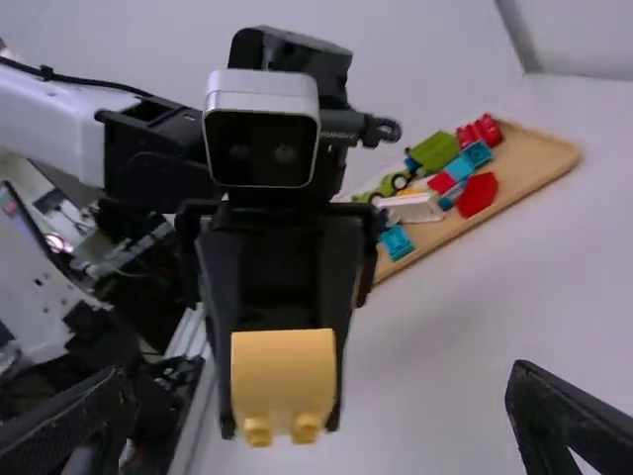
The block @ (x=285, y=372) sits 11.7 centimetres from the camera.
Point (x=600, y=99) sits 51.5 centimetres from the camera.
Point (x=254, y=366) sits 11.6 centimetres from the camera.
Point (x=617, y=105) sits 48.2 centimetres from the camera.
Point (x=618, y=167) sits 39.6 centimetres from the camera.
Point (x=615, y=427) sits 6.2 centimetres from the camera.
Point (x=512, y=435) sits 26.1 centimetres from the camera.
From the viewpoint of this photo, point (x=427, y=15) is 70.8 centimetres away.
